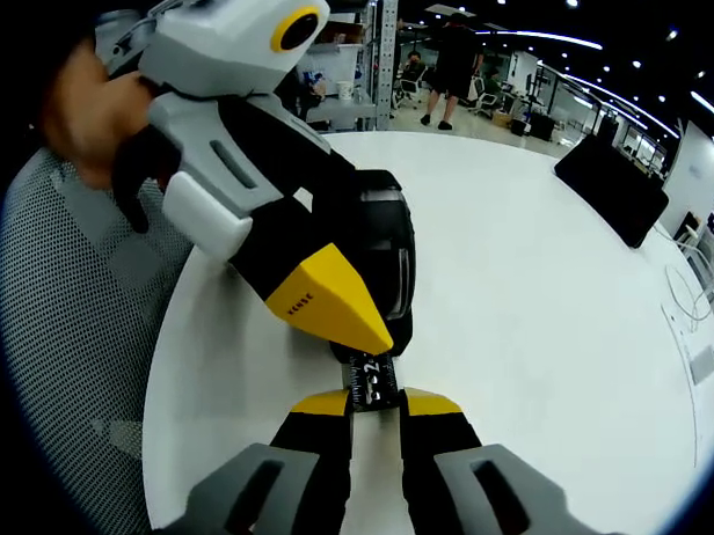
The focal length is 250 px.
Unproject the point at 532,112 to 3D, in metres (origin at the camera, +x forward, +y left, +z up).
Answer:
(3.001, -3.192, 2.928)

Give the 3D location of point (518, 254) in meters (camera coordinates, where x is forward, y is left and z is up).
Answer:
(0.193, -0.149, 0.014)

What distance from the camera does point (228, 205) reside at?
7.1 centimetres

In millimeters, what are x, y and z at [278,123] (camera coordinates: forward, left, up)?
(114, 44, 80)

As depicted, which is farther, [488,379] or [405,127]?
[405,127]

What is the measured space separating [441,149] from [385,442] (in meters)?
0.398

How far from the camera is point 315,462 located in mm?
51

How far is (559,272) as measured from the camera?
0.577 feet

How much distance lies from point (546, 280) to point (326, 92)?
1.109 metres

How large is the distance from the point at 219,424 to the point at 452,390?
0.138 meters

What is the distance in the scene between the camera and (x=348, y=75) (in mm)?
852

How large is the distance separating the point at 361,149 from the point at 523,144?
3.859m

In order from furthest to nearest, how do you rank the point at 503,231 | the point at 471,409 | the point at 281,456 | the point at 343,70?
the point at 343,70, the point at 503,231, the point at 471,409, the point at 281,456

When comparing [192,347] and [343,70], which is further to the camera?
[343,70]

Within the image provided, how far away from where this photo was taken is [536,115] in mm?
2970

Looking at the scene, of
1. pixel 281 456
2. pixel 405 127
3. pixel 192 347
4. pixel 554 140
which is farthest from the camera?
pixel 554 140

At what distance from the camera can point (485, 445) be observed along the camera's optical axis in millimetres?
95

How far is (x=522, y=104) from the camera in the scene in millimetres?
3077

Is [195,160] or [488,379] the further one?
[488,379]

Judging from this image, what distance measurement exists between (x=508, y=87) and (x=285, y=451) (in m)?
5.554

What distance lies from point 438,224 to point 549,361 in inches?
6.07

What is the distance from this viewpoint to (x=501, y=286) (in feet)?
0.552

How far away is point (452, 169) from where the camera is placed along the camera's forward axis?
0.302m
